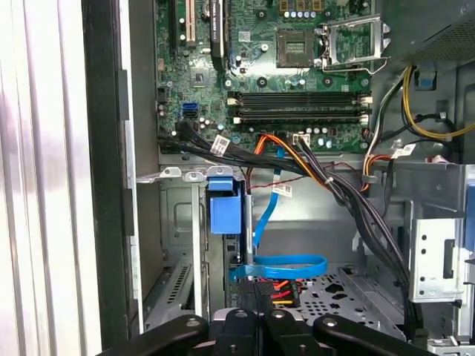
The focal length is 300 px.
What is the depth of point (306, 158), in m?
0.299
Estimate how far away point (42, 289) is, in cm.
19.3
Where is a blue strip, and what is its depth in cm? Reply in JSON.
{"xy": [257, 270], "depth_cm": 20.5}
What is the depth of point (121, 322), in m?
0.196
